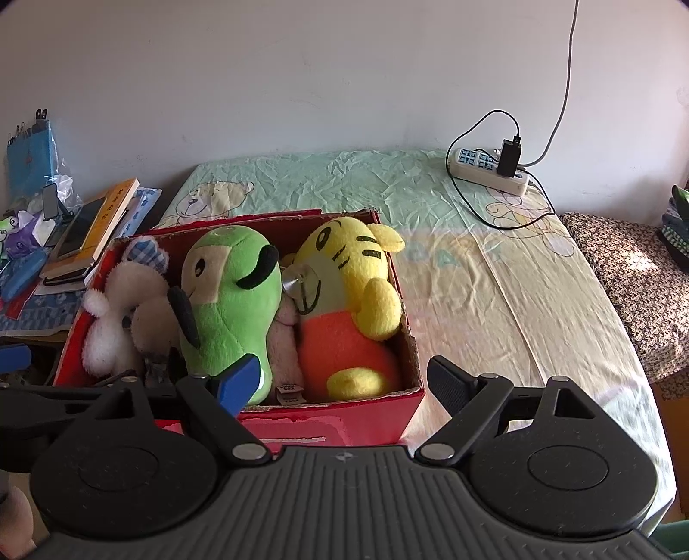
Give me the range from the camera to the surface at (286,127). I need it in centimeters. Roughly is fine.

Around 63 centimeters

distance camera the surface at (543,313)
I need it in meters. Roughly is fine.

Around 0.38 meters

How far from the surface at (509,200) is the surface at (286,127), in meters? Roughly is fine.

Around 0.49 meters

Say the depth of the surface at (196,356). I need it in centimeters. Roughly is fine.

Around 17 centimeters

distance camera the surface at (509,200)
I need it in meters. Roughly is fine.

Around 0.56 meters

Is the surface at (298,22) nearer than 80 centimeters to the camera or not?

Yes

